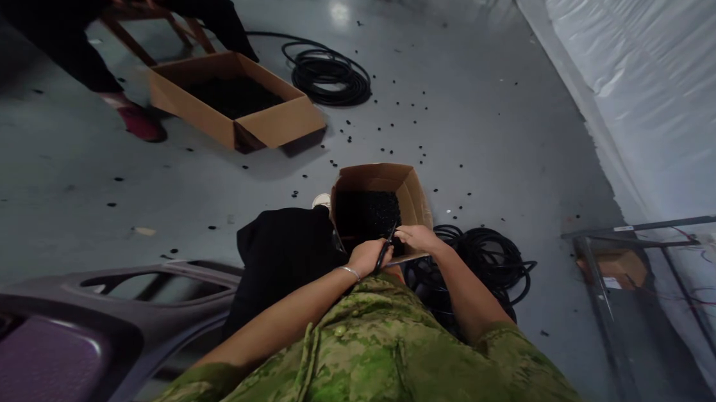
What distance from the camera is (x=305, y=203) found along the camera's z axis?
983 mm

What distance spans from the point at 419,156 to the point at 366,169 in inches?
23.40

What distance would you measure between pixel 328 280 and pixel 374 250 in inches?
4.46

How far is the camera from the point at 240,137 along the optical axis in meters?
0.972

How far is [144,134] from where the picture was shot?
3.551 ft

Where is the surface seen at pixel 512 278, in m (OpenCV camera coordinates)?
(0.758, 0.505, 0.838)

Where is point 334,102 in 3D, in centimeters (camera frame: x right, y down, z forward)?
(-11.4, -74.8, 126.8)

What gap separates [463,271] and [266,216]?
38.2 cm

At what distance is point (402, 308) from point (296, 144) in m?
1.063

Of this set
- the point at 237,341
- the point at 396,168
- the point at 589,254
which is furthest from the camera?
the point at 589,254

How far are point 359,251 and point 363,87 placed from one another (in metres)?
1.349

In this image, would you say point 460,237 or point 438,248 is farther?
point 460,237

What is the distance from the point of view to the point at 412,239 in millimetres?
417

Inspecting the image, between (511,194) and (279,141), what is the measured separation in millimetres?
1322

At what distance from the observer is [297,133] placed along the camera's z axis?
40.81 inches

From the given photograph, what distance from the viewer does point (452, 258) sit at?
353 mm

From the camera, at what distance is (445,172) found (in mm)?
1117

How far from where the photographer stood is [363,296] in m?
0.326

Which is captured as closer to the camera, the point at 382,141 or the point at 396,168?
the point at 396,168

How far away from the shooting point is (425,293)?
0.804m

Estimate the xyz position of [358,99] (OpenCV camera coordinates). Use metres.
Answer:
(0.022, -0.802, 1.285)

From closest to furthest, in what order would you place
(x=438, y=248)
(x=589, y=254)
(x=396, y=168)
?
(x=438, y=248) < (x=396, y=168) < (x=589, y=254)

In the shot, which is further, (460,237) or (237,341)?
(460,237)
